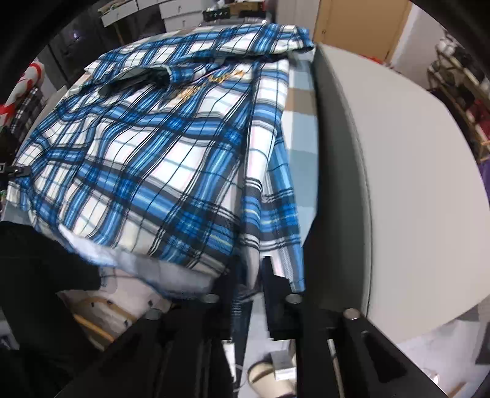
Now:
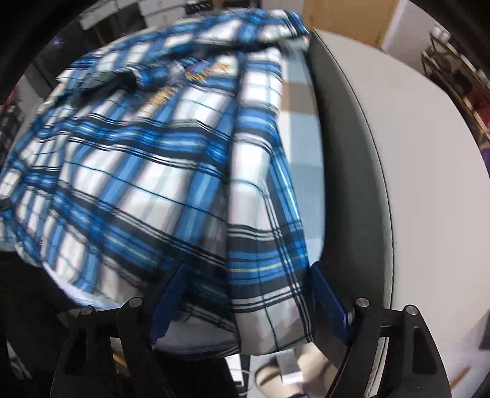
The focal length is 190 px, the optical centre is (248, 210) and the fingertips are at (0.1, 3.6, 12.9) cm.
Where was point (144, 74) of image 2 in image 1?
[174, 72]
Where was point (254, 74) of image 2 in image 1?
[265, 80]
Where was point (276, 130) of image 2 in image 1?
[280, 124]
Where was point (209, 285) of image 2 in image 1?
[218, 234]
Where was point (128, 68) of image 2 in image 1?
[158, 66]
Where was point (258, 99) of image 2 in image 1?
[269, 98]
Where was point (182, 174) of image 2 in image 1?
[202, 150]
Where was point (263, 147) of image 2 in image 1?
[272, 131]
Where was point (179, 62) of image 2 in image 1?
[203, 66]
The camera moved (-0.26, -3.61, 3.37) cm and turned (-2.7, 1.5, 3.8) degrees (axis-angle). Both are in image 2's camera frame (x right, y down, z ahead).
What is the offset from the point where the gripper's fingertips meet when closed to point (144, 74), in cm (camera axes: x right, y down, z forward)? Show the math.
In image 1: (174, 72)
Lens distortion: too large to triangulate
Depth by eye ≈ 15.4 cm
Right of the camera ≈ -12.2 cm
Down from the camera ≈ -16.0 cm
Offset = (right, down, depth) - fingertips = (-12.2, -16.0, 15.4) - (0.1, 3.6, 12.9) = (-12.3, -19.6, 2.5) cm
Between the fingers? no
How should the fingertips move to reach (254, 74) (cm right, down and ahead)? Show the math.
In image 1: (265, 80)
Lens distortion: too large to triangulate
Depth by eye ≈ 16.7 cm
Right of the camera ≈ 0.6 cm
Down from the camera ≈ -14.8 cm
Offset = (right, down, depth) - fingertips = (0.6, -14.8, 16.7) - (0.1, 3.6, 12.9) = (0.5, -18.4, 3.8) cm
Between the fingers? no
